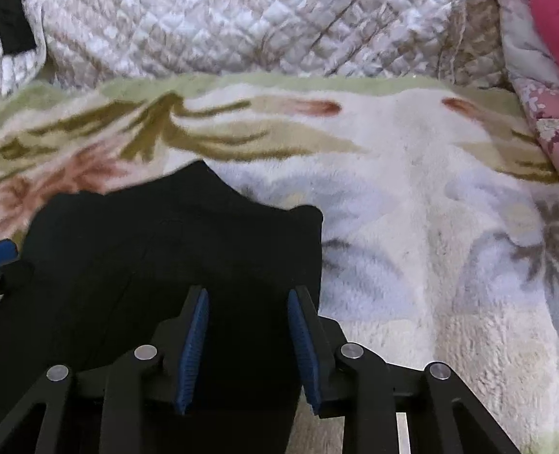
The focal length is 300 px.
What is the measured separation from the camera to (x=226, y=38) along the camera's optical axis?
1.232 feet

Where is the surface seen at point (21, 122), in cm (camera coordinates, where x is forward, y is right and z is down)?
(35.8, -45.1, -18.7)

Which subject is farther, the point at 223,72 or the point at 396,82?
the point at 223,72

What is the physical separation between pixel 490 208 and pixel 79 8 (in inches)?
26.56

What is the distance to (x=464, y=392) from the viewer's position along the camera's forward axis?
6.0 cm

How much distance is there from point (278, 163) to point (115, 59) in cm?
41.5

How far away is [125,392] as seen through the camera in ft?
0.190

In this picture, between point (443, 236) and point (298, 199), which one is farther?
point (298, 199)

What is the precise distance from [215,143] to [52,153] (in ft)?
0.804

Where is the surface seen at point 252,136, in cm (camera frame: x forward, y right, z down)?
(26.7, -2.4, -8.4)

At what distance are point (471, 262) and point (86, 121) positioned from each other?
1.532 ft

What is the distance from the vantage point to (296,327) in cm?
10.1

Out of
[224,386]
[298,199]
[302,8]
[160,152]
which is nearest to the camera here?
[224,386]

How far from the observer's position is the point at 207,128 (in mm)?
298

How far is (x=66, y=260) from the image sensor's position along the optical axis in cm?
15.1

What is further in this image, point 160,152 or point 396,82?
point 396,82

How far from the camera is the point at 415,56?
0.355 meters

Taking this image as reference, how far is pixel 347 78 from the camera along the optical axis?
364mm

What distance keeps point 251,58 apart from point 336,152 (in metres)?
0.257

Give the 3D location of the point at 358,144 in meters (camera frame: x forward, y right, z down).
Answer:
(0.253, 0.072, -0.073)

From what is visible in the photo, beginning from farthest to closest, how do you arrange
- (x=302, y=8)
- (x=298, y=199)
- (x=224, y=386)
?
1. (x=302, y=8)
2. (x=298, y=199)
3. (x=224, y=386)

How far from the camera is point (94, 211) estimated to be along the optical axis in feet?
0.582

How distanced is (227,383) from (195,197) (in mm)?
118
